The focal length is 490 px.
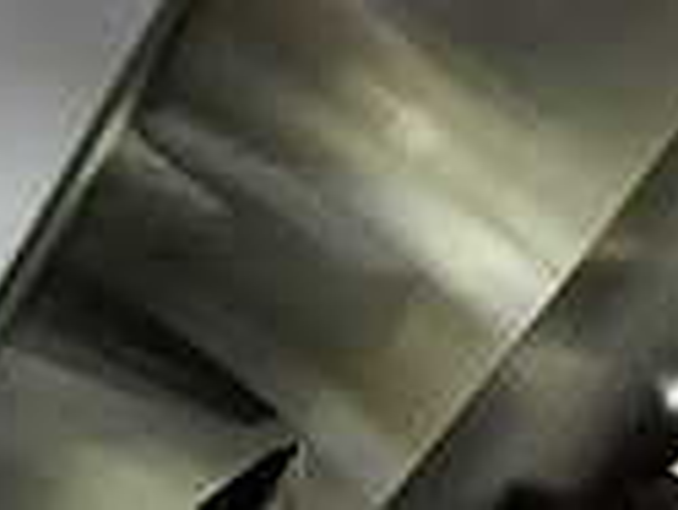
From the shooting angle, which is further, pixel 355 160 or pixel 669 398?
pixel 355 160

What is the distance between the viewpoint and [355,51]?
15.2 centimetres

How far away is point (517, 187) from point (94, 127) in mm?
127

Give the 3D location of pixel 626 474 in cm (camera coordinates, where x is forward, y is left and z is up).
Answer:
(11.4, -7.1, -5.4)

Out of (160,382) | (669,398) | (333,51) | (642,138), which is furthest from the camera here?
(160,382)

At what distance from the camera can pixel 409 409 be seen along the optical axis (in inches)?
6.32

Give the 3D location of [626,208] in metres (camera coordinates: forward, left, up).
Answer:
(0.135, -0.083, 0.013)

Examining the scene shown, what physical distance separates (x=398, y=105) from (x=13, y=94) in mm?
106

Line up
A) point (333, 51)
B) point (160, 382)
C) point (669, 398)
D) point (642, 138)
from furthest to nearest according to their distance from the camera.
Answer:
1. point (160, 382)
2. point (333, 51)
3. point (642, 138)
4. point (669, 398)

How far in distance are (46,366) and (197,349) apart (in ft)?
0.192

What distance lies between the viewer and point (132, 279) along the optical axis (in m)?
0.175

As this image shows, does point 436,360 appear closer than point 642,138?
No

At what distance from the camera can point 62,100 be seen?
0.142 metres

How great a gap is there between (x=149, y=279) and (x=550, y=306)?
5.22 inches

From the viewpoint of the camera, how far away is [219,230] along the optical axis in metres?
0.167

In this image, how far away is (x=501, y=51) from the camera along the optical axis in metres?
0.139

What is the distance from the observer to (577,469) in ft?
0.386

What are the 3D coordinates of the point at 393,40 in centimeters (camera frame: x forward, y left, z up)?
(14.8, -1.7, 6.5)

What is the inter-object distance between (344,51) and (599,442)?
0.431 ft

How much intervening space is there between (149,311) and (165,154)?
0.180ft

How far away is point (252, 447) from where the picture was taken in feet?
0.592

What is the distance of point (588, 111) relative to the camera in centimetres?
13.4

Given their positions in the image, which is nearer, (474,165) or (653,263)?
(653,263)
